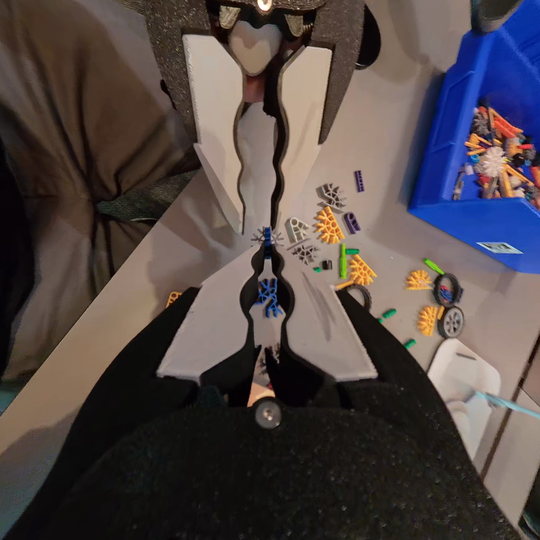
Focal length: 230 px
the spot at pixel (294, 85) or the spot at pixel (283, 232) nearer to camera
Answer: the spot at pixel (294, 85)
Quick one: the spot at pixel (226, 340) nearer the lens than the silver screw at pixel (267, 414)? Return a boolean.
Answer: false
So how far away from us is the spot at pixel (205, 216) in this picture? Use cm. Roughly is fine.
Answer: about 19 centimetres
Work out how far the spot at pixel (269, 195) is from the camera's viewpoint. Use cm. Roughly is fine.
Answer: about 21 centimetres
What distance separates the spot at pixel (23, 113) from the camera? Use cm. Roughly is fine.
Answer: about 21 centimetres
Along the viewing direction, how far away is the spot at pixel (306, 153)? Use cm. Roughly is fine.
Answer: about 13 centimetres
If I drew a straight line from the spot at pixel (306, 153) to the spot at pixel (226, 340), how long would it be? Use cm. Roughly is fine.
Answer: about 11 centimetres
